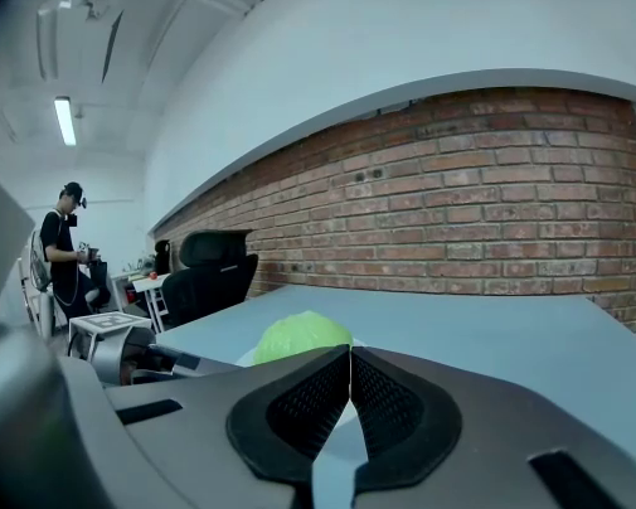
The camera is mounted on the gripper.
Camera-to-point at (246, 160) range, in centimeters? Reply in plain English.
In this image, the depth of the point at (246, 160) is roughly 92.3cm.
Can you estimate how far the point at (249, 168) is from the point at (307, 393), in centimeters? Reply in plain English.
The distance separating the point at (307, 393) and the point at (249, 168) is roughly 119.5cm.
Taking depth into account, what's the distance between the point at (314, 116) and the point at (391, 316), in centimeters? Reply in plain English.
The point at (314, 116) and the point at (391, 316) sit about 70.4cm from each other.
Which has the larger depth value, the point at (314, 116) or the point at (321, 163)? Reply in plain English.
Comparing the point at (314, 116) with the point at (321, 163), the object at greater depth is the point at (321, 163).
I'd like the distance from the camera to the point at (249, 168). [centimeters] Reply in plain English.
The depth at the point at (249, 168) is 105.0cm.
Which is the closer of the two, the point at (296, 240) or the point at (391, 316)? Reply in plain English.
Between the point at (296, 240) and the point at (391, 316), the lens is nearest to the point at (391, 316).
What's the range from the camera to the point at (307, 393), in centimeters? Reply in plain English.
Relative to the camera, the point at (307, 393) sits at a depth of 7.3cm.
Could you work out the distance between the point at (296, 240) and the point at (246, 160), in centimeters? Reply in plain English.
The point at (296, 240) and the point at (246, 160) are 50.3cm apart.
